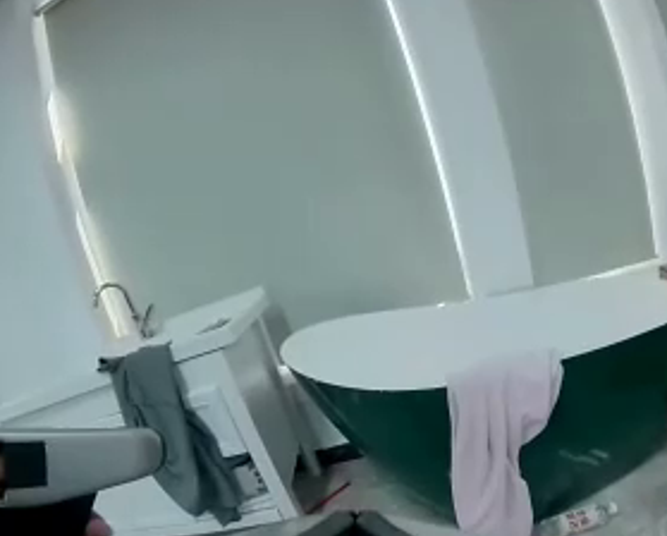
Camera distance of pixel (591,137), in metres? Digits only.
1.34
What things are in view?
A bathtub, a white cabinet with a faucet, two cloths, covered windows, a bottle-like item on the floor and part of a gripper.
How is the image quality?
The image is somewhat blurry and dim, with bright light leaking around the window blinds.
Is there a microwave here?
No, there isn't one.
